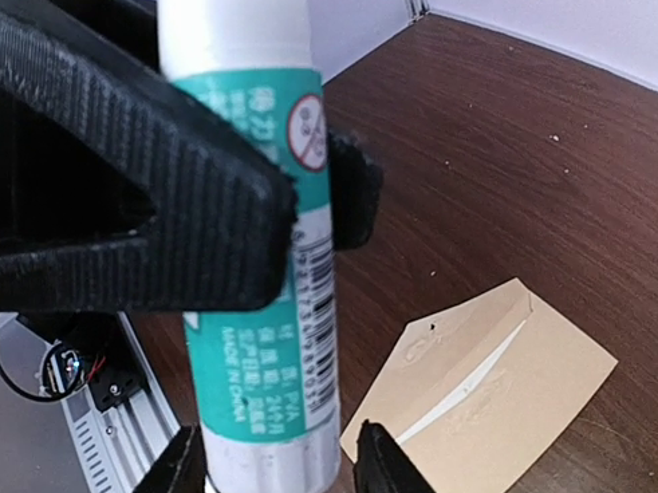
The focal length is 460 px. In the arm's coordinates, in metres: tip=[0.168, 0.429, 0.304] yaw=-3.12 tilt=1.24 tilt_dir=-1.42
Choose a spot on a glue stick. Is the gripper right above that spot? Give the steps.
Glue stick: pixel (232, 7)
Where the gripper would land: (280, 447)
Error right in the image ≈ 0.026 m (measured in the arm's xy plane; from this camera angle, the point appears left of the landing spot)
Error up in the image ≈ 0.025 m
Image right, in the arm's axes = (cos(yaw), sin(yaw)) = (cos(-3.12), sin(-3.12)) = (-1.000, -0.022)
Image up, in the arm's axes = (-sin(yaw), cos(yaw)) = (0.022, -1.000)
Move = error right · image right + error up · image up = 0.026 · (-1.000, -0.022) + 0.025 · (0.022, -1.000) = (-0.025, -0.026) m
Target = tip + move = (0.168, 0.429) + (-0.025, -0.026) = (0.143, 0.403) m
Distance to move = √((-0.025)² + (-0.026)²) = 0.036 m
Lined up (within 0.02 m)? 0.036 ≥ 0.02, so no
